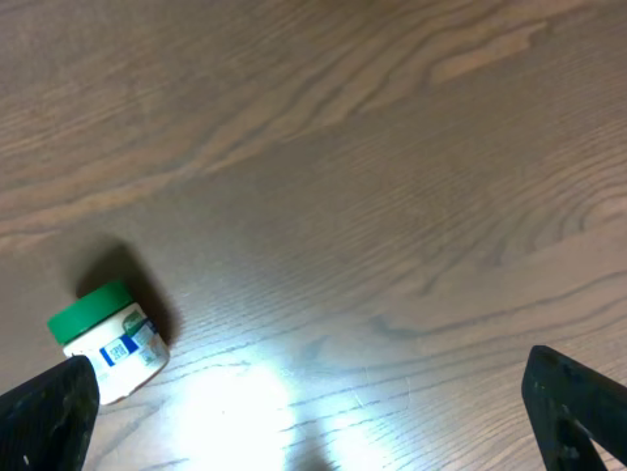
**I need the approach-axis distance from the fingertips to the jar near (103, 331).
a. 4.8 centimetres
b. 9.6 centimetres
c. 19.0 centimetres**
c. 19.0 centimetres

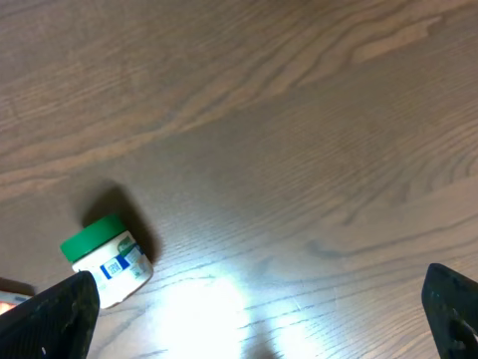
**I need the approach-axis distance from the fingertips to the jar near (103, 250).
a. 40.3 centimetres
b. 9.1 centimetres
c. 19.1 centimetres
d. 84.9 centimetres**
c. 19.1 centimetres

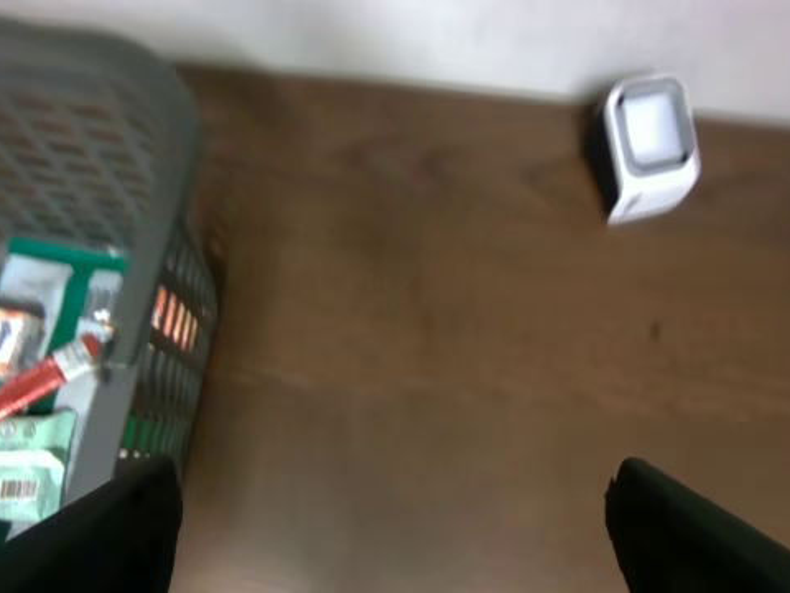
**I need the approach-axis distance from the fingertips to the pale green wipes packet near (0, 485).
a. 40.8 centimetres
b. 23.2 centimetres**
b. 23.2 centimetres

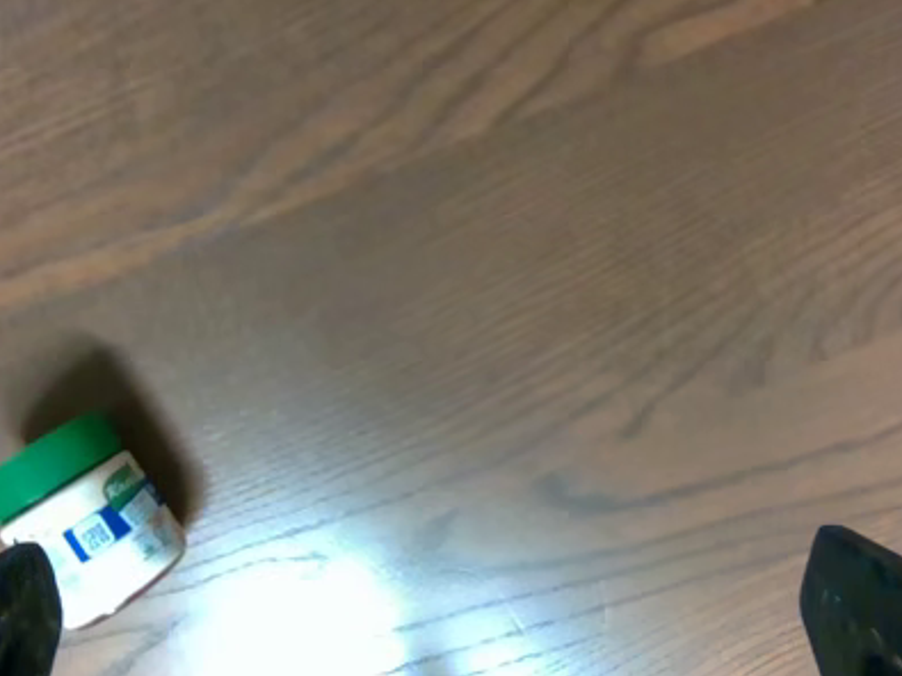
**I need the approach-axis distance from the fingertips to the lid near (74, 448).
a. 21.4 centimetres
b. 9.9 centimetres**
a. 21.4 centimetres

